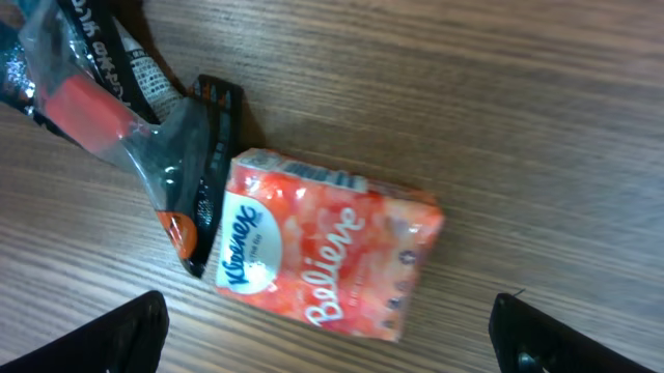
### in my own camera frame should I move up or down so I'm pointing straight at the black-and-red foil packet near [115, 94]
up

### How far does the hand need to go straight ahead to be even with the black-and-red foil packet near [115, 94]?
53 mm

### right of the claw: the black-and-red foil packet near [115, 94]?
no

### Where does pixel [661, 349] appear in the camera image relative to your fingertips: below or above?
below

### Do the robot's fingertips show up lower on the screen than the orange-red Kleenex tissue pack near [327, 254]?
yes

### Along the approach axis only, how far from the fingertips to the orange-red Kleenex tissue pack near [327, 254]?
20 mm

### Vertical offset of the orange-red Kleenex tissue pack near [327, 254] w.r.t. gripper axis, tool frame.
up 4 mm

